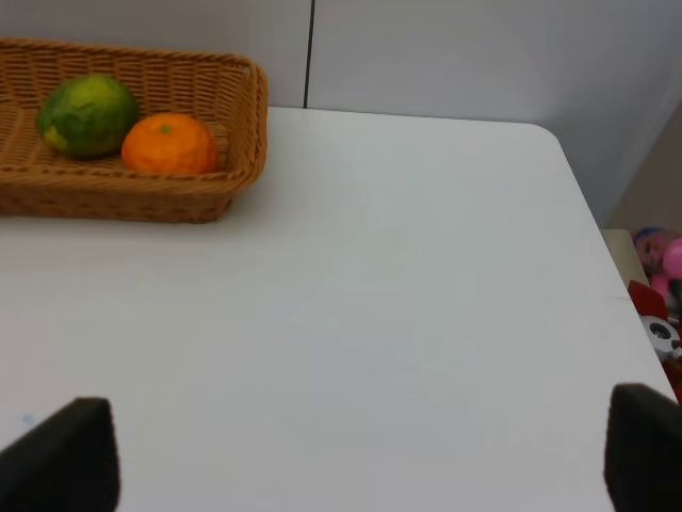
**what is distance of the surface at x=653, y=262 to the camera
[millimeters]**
around 665mm

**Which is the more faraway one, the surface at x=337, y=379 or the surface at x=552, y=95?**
the surface at x=552, y=95

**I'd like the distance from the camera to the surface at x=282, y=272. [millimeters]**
around 520mm

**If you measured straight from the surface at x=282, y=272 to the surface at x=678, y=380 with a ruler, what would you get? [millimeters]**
around 327mm

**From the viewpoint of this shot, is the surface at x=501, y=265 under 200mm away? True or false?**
false

